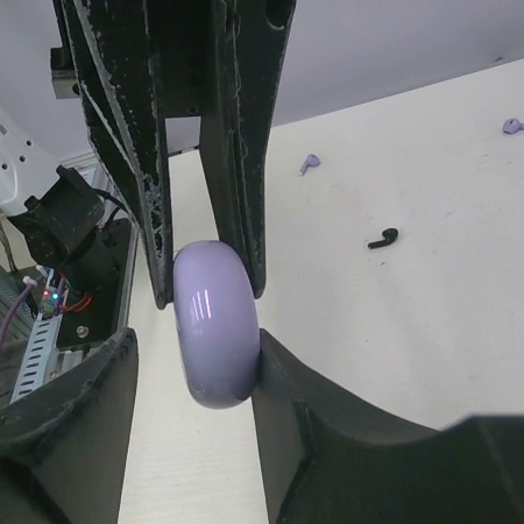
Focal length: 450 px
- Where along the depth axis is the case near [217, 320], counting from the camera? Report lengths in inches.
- 4.5 inches
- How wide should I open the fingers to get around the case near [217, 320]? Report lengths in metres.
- 0.021 metres
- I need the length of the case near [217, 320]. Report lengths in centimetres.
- 4.6 centimetres
